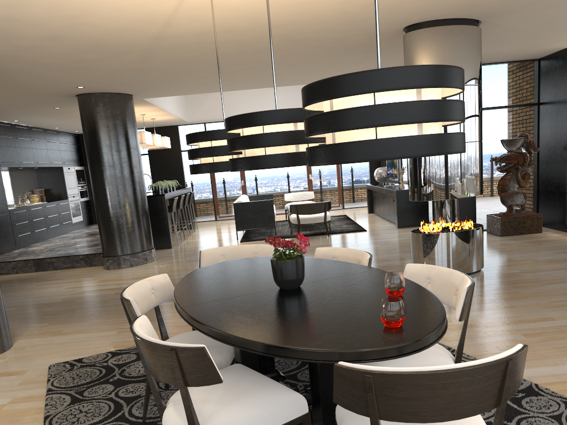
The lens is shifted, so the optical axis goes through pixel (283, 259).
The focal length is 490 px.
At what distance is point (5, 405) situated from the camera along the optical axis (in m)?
3.30

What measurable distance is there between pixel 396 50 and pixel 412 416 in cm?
587

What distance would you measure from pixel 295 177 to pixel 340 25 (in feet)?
35.6

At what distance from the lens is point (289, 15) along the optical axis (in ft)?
14.4

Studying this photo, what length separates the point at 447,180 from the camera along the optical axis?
5298 millimetres

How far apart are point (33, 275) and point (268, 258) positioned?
603 cm

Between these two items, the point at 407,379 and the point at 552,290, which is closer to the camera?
the point at 407,379

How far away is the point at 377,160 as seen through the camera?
1.45 metres

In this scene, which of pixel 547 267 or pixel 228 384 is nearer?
pixel 228 384

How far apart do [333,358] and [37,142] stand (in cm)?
1127

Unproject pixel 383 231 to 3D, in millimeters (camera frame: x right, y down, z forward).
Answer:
(1917, -529, 9321)

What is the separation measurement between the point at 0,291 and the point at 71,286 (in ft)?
8.25

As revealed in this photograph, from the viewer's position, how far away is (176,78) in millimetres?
6880

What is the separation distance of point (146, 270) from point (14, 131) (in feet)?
16.5

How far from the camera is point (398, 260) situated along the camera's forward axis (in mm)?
6699

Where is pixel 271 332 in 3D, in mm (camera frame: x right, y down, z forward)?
(-50, 298, 1977)

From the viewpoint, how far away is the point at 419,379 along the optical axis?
1.44 meters

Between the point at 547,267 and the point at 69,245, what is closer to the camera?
the point at 547,267

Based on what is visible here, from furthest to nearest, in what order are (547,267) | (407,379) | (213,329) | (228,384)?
(547,267) → (228,384) → (213,329) → (407,379)

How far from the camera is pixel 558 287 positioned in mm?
4829

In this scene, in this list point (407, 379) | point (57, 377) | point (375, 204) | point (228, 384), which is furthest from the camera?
point (375, 204)

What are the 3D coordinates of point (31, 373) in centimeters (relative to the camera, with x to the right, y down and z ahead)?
(-197, 90, 382)

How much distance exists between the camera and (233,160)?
2.38 meters
